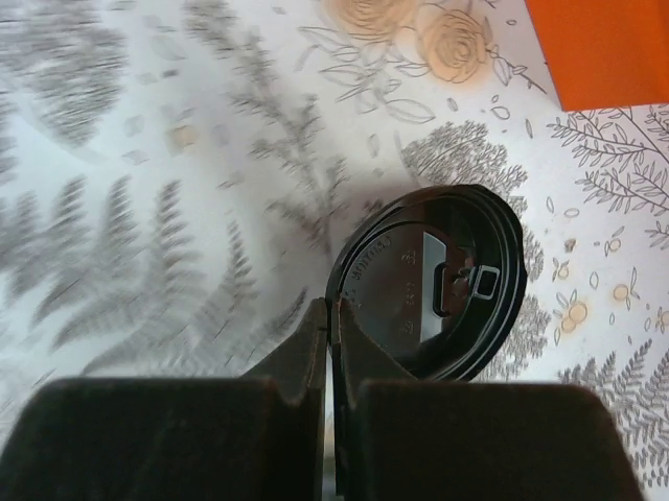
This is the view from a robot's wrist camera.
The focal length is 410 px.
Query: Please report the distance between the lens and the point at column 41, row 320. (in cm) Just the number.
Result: 17.6
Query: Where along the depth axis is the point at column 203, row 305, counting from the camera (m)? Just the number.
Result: 0.183
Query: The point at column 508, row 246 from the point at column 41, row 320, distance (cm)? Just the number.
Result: 20.0
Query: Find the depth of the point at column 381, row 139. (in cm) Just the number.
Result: 17.2
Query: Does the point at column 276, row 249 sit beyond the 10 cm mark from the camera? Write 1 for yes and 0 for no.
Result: 1
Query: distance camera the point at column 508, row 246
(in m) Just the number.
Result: 0.165
